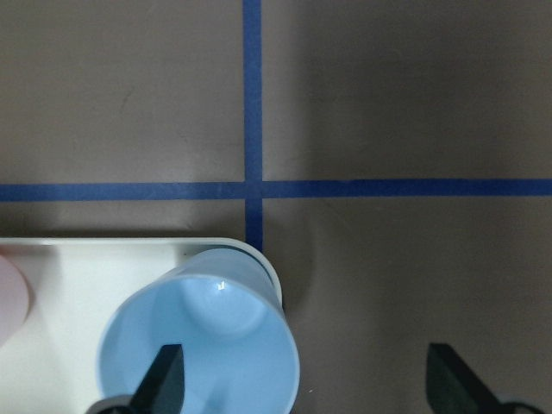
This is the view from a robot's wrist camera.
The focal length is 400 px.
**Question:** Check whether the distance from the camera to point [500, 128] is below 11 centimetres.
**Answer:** No.

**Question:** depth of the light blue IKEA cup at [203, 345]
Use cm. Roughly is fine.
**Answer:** Approximately 22 centimetres.

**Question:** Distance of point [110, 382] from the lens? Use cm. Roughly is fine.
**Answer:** Approximately 16 centimetres.

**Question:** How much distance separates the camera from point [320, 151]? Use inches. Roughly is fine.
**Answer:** Approximately 9 inches.

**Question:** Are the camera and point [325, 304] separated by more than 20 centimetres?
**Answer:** Yes.

